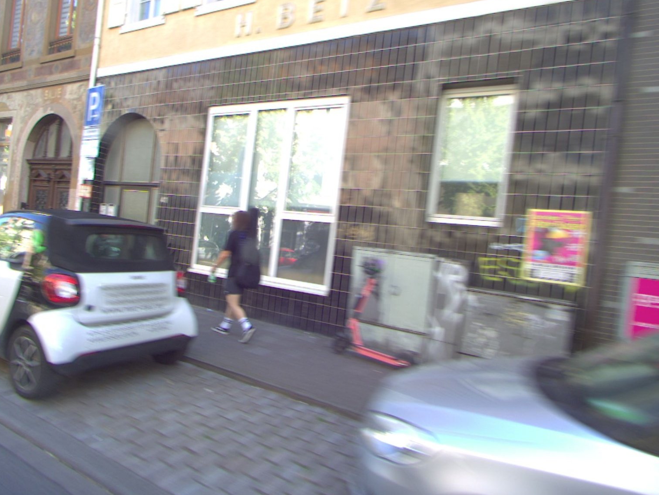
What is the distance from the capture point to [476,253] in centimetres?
568

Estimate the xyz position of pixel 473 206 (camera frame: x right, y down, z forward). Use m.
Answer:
(1.97, -0.54, 6.05)

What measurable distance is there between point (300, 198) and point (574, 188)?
152 inches

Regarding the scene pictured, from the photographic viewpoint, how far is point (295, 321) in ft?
22.5

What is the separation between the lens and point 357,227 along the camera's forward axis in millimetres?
6478

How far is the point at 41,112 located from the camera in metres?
10.7

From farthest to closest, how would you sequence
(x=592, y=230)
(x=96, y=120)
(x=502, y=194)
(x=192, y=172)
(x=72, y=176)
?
(x=72, y=176) → (x=192, y=172) → (x=96, y=120) → (x=502, y=194) → (x=592, y=230)

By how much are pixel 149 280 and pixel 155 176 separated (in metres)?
5.62

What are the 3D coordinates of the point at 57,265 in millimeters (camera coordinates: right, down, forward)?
(-2274, 145, 3437)

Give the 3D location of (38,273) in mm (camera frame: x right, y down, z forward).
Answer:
(-2403, 210, 3389)

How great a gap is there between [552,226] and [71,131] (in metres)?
10.3

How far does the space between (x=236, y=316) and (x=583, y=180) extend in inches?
189

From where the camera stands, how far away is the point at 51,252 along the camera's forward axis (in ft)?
11.3

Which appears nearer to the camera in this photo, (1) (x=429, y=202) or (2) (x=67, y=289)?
(2) (x=67, y=289)

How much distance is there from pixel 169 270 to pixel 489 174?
4315 mm

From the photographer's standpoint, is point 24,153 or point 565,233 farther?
point 24,153

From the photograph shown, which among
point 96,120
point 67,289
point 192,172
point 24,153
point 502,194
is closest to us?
point 67,289

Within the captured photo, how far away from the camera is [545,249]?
5.37m

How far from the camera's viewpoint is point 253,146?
24.8 ft

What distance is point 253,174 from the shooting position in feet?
24.9

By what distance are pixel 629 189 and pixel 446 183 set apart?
6.73 ft

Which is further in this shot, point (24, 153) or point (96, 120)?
point (24, 153)

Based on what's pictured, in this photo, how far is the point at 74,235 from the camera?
3529 millimetres
